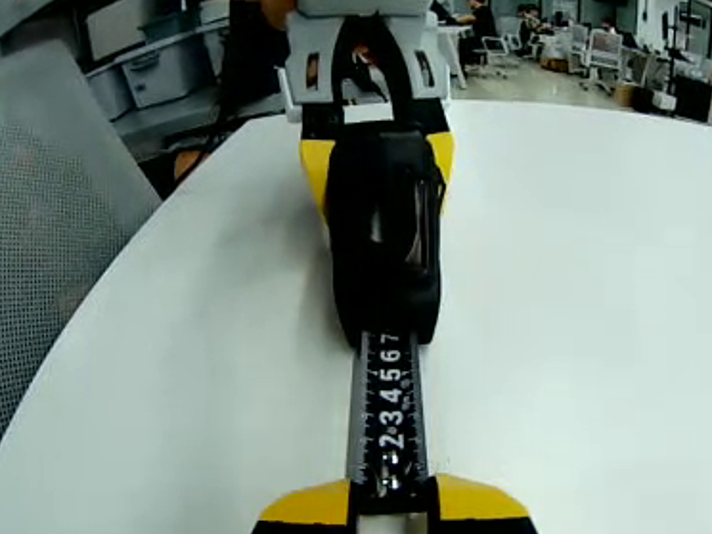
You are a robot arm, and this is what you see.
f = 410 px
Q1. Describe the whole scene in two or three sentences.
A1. A black zippered pouch and a black ruler with white numbers lie in line on a white table, between yellow-and-black gripper parts at the top and bottom of the view. A grey mesh surface and storage bins are on the left. In the background is an office with people, desks and chairs.

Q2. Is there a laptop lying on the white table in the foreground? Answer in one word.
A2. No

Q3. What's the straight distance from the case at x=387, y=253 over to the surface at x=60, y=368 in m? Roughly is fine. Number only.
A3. 0.20

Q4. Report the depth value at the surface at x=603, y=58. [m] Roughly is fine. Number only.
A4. 3.75

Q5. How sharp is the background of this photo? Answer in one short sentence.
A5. The background is rather soft and lacks fine detail.

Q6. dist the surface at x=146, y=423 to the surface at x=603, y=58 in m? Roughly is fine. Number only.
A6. 5.38

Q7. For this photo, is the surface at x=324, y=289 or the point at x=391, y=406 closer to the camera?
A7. point at x=391, y=406

